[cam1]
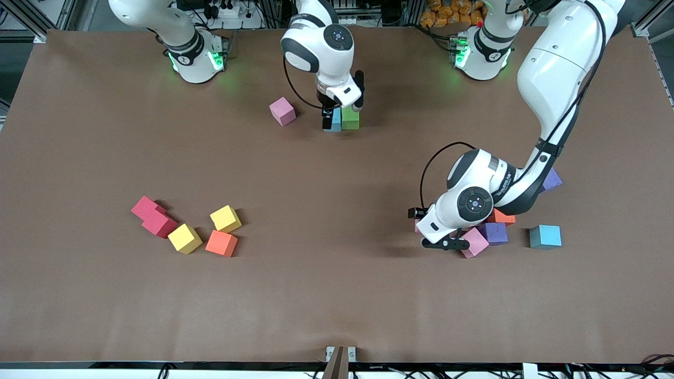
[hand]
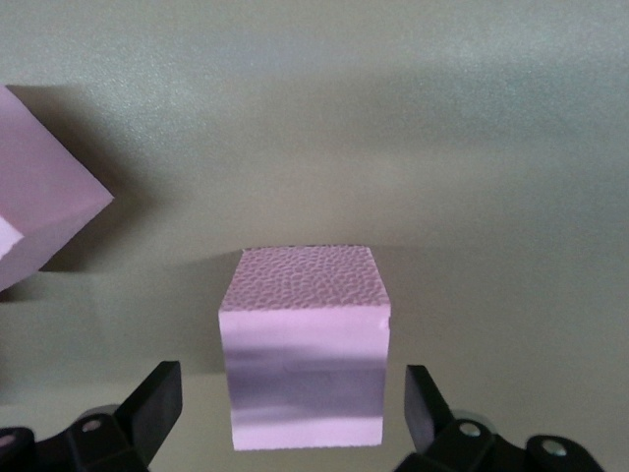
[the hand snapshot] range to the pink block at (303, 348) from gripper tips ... 38 mm
